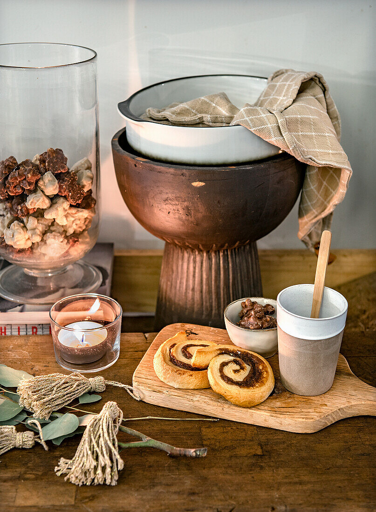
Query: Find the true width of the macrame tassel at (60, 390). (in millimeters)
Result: 40 millimeters
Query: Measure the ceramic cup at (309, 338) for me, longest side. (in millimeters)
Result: 132 millimeters
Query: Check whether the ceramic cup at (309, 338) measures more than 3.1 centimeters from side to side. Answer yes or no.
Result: yes
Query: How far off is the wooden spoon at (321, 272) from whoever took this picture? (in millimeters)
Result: 947 millimeters
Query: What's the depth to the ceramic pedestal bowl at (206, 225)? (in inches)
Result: 41.0 inches
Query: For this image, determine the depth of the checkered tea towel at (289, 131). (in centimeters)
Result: 100.8 centimeters
